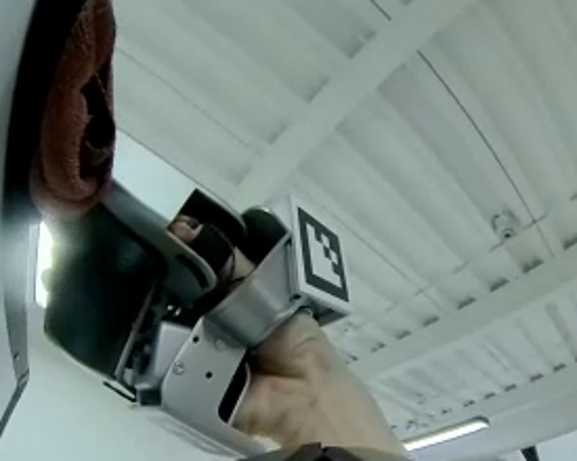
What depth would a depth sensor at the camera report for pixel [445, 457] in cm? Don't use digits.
two hundred eighty-eight centimetres
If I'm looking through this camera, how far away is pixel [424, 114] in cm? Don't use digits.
one hundred seventeen centimetres
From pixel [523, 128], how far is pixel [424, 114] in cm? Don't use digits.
forty-three centimetres
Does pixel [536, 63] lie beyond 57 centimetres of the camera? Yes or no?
yes
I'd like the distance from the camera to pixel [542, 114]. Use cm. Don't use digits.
one hundred five centimetres
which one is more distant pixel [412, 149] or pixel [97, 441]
pixel [97, 441]
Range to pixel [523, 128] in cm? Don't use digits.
one hundred ten centimetres
